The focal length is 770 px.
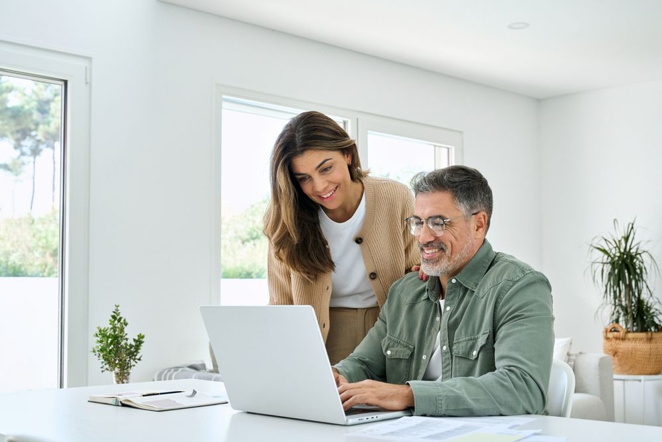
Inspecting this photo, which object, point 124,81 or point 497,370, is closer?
point 497,370

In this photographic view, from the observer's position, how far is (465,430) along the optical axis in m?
1.29

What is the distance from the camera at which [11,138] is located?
12.1ft

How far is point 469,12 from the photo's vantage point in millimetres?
4523

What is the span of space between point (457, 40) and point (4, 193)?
2.95 meters

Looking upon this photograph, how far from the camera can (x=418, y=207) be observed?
1917 millimetres

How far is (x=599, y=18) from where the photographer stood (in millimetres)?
4648

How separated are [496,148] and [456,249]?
4.59m

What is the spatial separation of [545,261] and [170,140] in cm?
372

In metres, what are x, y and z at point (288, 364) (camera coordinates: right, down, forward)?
(-0.08, 0.27, 1.45)

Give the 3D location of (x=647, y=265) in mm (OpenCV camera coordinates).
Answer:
(2475, 347, 6004)

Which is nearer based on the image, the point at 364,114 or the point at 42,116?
the point at 42,116

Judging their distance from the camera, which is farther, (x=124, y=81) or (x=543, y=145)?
(x=543, y=145)

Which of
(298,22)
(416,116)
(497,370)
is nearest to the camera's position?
(497,370)

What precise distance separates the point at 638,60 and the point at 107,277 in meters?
3.97

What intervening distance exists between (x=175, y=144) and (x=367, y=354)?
8.48 feet

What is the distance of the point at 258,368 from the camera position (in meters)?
1.52

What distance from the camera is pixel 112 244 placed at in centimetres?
396

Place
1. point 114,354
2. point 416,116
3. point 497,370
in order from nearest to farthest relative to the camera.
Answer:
point 497,370
point 114,354
point 416,116

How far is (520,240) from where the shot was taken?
254 inches

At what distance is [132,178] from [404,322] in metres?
2.49

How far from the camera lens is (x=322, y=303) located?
7.52ft

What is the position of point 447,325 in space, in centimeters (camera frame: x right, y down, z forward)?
(28, 25, 183)
